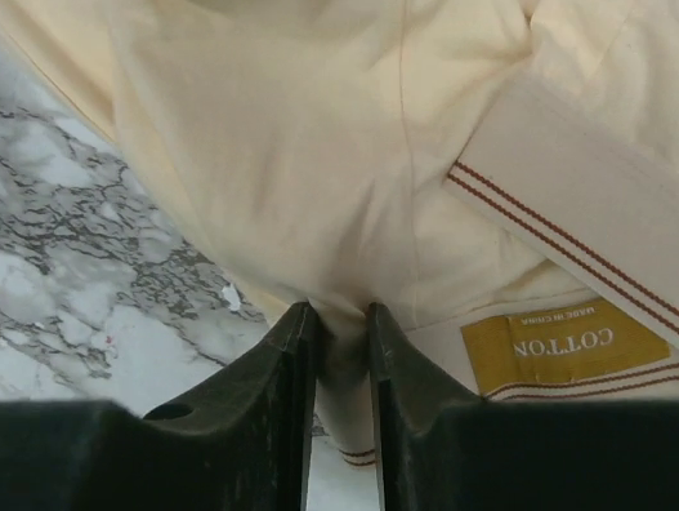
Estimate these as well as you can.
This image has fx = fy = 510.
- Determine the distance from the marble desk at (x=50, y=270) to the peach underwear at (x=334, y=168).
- 4.2 inches.
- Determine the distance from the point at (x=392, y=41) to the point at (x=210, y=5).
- 2.0 inches.
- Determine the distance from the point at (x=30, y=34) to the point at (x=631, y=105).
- 7.0 inches.
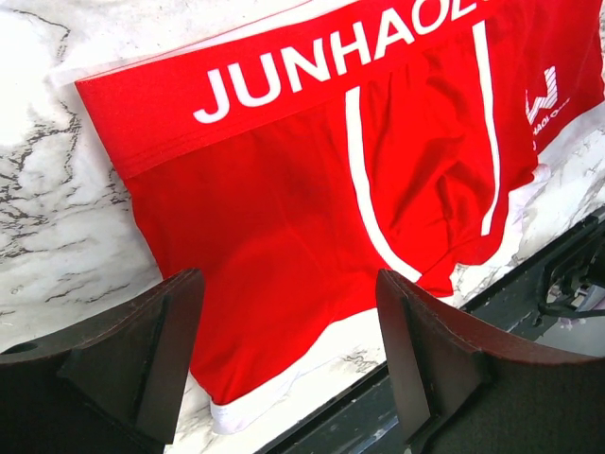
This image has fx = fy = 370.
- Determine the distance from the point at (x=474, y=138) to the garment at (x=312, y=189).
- 4.7 inches.
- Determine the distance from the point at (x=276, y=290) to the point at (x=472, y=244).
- 6.5 inches.
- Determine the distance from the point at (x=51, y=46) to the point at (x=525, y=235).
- 14.6 inches.
